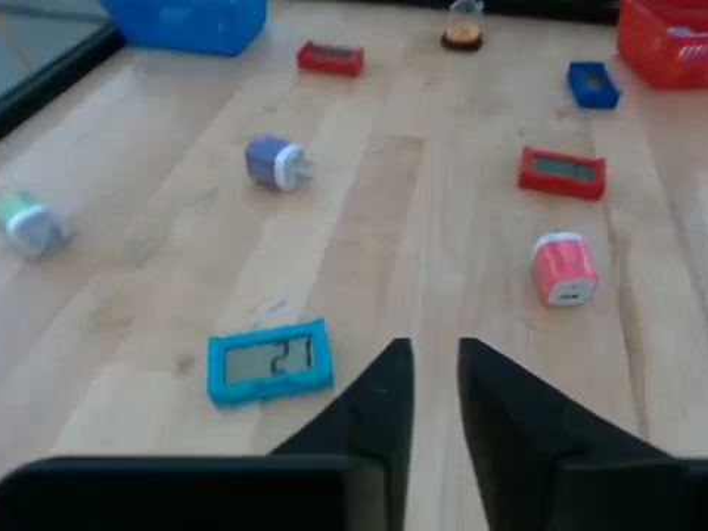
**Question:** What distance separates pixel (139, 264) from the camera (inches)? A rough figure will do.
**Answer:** About 13 in.

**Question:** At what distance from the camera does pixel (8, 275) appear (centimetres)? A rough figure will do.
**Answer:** About 32 cm.

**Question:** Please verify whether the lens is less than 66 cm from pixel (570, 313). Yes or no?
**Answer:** Yes.

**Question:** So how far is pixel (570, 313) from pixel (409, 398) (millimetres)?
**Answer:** About 234 mm.

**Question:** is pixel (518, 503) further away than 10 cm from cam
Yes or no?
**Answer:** No.

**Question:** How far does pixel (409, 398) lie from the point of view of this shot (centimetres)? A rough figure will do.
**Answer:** About 8 cm.

